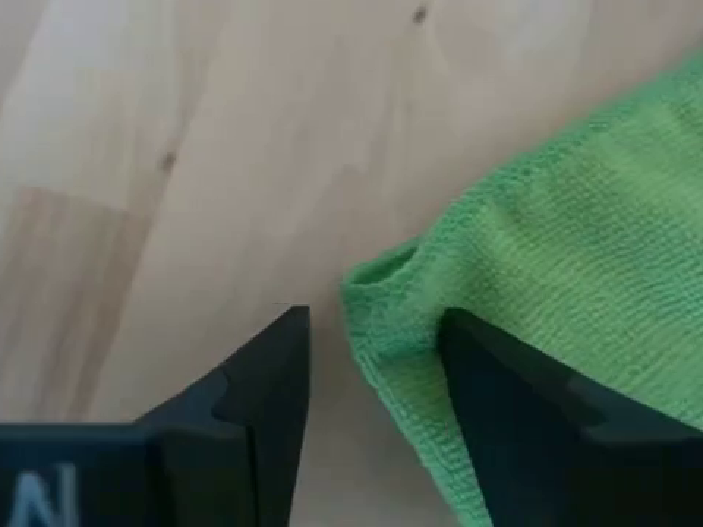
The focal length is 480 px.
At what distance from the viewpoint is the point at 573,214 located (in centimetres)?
11.3

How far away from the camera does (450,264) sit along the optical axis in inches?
4.16

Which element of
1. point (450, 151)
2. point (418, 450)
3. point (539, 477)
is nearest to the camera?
point (539, 477)

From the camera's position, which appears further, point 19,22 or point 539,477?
point 19,22

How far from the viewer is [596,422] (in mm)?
63

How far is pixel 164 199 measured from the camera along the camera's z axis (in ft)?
0.363

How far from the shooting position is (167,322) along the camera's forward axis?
0.106 m

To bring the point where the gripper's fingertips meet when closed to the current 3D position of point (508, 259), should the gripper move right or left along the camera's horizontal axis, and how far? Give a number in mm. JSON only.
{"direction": "right", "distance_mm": 30}

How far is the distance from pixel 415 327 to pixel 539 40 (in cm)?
8.5

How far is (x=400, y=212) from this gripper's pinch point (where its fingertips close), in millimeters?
32

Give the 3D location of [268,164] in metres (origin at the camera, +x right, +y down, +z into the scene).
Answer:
(-0.020, -0.024, 0.114)

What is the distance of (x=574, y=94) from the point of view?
0.125 metres

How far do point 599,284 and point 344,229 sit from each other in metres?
0.060

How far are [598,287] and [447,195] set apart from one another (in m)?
0.040

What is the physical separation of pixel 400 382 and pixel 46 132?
10.3cm

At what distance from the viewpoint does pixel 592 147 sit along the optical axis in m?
0.116

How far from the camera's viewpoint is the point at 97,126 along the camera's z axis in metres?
0.112

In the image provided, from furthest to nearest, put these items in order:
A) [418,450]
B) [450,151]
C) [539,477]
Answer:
[450,151]
[418,450]
[539,477]

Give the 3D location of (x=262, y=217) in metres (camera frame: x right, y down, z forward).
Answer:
(-0.021, -0.011, 0.112)

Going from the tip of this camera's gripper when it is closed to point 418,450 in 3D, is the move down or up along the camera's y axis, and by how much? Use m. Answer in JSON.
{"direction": "down", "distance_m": 0.020}

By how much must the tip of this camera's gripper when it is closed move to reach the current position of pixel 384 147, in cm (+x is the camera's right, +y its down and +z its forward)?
(0.3, -4.8, 0.9)

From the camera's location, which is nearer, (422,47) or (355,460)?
(355,460)

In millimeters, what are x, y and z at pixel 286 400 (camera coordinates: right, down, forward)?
(-12, 24, 83)

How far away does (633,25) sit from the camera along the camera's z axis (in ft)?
0.429

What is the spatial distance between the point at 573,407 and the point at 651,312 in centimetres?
5.9

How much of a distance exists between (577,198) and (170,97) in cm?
10.2
